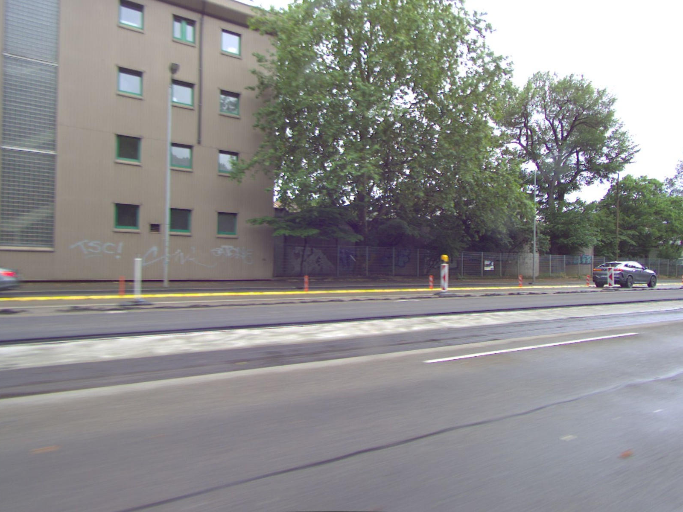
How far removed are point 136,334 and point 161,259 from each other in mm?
17831

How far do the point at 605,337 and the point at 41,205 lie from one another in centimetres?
2493

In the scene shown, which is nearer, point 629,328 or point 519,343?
point 519,343

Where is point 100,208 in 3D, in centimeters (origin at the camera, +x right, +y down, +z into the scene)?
(-1303, -246, 2268)

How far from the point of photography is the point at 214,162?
25.8 m

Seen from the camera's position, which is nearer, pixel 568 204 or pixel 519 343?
pixel 519 343

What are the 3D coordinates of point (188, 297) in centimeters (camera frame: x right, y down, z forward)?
(-495, 129, 1359)

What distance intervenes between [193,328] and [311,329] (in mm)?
2376

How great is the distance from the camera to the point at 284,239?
30.4m

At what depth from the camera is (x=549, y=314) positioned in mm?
11837

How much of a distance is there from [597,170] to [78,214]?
47.9 m

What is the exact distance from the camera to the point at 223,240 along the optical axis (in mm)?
26060

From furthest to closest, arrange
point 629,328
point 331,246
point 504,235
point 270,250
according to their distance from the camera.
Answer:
point 504,235 > point 331,246 > point 270,250 > point 629,328

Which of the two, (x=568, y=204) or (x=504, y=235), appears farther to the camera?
(x=568, y=204)

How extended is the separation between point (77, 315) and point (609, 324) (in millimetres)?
11872

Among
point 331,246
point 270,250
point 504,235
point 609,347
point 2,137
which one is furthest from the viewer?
point 504,235

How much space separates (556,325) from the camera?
987cm

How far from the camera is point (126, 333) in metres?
7.75

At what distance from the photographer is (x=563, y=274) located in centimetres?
4437

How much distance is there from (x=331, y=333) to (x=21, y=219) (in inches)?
816

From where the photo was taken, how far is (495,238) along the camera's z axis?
41599 mm

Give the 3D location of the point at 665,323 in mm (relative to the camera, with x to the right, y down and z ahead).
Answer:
(7853, 1575, 10236)

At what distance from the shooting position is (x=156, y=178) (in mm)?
24099
